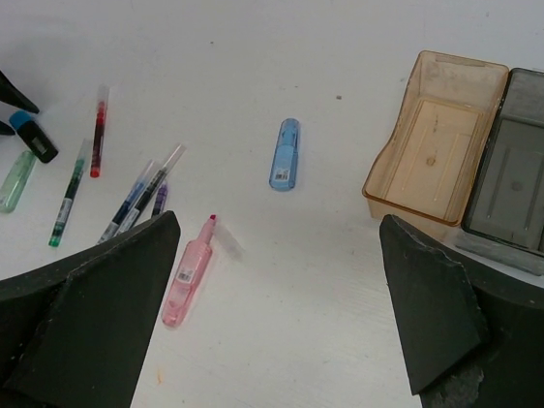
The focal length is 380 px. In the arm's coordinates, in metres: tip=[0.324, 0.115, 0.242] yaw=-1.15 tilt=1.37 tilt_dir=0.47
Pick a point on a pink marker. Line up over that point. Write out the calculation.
Pink marker: pixel (188, 272)
Going straight down, the gripper lands at: (344, 309)
Error right in the picture ≈ -0.153 m
Error up in the picture ≈ 0.038 m
Picture right, in the arm's axes = (cos(yaw), sin(yaw)) = (cos(-1.15), sin(-1.15)) = (0.408, -0.913)
Picture up, in the arm's axes = (-sin(yaw), cos(yaw)) = (0.913, 0.408)
Move = error right × picture right + error up × picture up = -0.153 × (0.408, -0.913) + 0.038 × (0.913, 0.408) = (-0.028, 0.155) m
Goal = tip + move = (0.324, 0.115) + (-0.028, 0.155) = (0.296, 0.270) m
Length of the move = √((-0.028)² + 0.155²) = 0.158 m
Lined up to begin with (within 0.02 m)? 0.158 ≥ 0.02, so no
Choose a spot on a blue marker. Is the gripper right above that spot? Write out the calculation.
Blue marker: pixel (286, 154)
Going straight down, the gripper lands at: (344, 309)
Error right in the picture ≈ -0.052 m
Error up in the picture ≈ 0.159 m
Picture right, in the arm's axes = (cos(yaw), sin(yaw)) = (cos(-1.15), sin(-1.15)) = (0.408, -0.913)
Picture up, in the arm's axes = (-sin(yaw), cos(yaw)) = (0.913, 0.408)
Move = error right × picture right + error up × picture up = -0.052 × (0.408, -0.913) + 0.159 × (0.913, 0.408) = (0.124, 0.112) m
Goal = tip + move = (0.324, 0.115) + (0.124, 0.112) = (0.448, 0.227) m
Length of the move = √(0.124² + 0.112²) = 0.167 m
Lined up (within 0.02 m)? 0.167 ≥ 0.02, so no
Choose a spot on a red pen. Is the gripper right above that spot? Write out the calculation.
Red pen: pixel (99, 130)
Going straight down, the gripper lands at: (344, 309)
Error right in the picture ≈ -0.308 m
Error up in the picture ≈ 0.232 m
Picture right, in the arm's axes = (cos(yaw), sin(yaw)) = (cos(-1.15), sin(-1.15)) = (0.408, -0.913)
Picture up, in the arm's axes = (-sin(yaw), cos(yaw)) = (0.913, 0.408)
Move = error right × picture right + error up × picture up = -0.308 × (0.408, -0.913) + 0.232 × (0.913, 0.408) = (0.086, 0.376) m
Goal = tip + move = (0.324, 0.115) + (0.086, 0.376) = (0.410, 0.491) m
Length of the move = √(0.086² + 0.376²) = 0.386 m
Lined up (within 0.02 m)? 0.386 ≥ 0.02, so no
